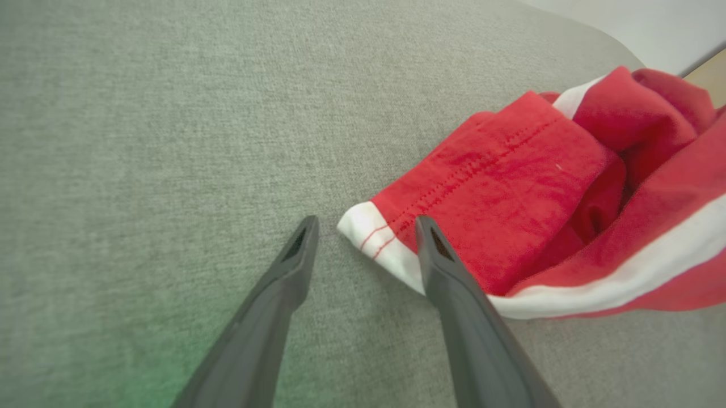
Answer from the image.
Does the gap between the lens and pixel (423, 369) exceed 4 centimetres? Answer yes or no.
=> Yes
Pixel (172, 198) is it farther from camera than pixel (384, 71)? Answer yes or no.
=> No
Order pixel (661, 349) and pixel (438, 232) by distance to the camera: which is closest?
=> pixel (438, 232)
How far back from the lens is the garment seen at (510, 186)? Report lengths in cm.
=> 12
